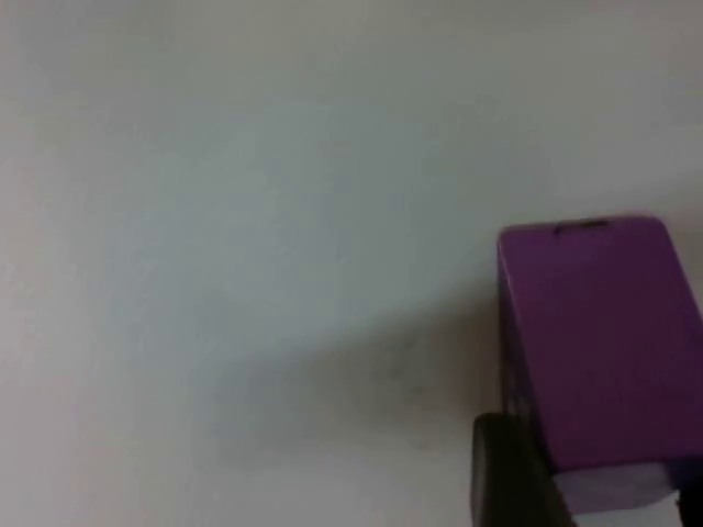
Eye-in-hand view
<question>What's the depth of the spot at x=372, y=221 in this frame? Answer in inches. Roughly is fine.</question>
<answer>5</answer>
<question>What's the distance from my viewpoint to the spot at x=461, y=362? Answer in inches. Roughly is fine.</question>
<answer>5</answer>
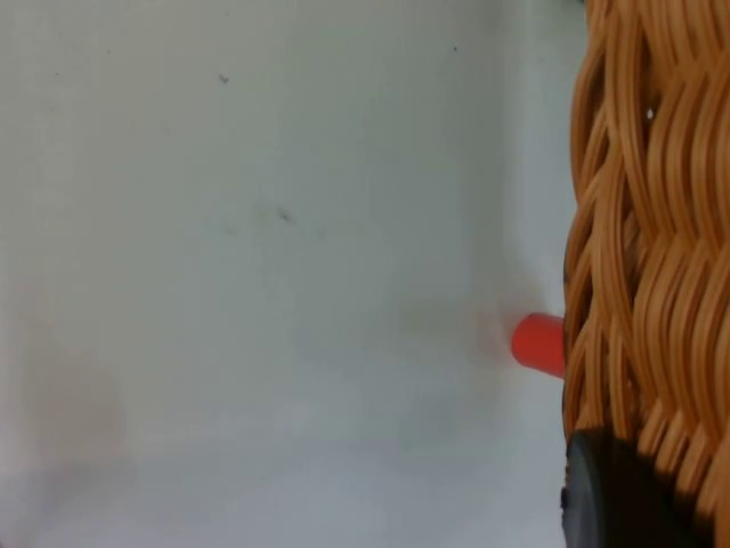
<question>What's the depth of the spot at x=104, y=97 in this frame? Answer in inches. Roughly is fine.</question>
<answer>10</answer>
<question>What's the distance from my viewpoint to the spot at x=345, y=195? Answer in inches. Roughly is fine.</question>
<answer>12</answer>
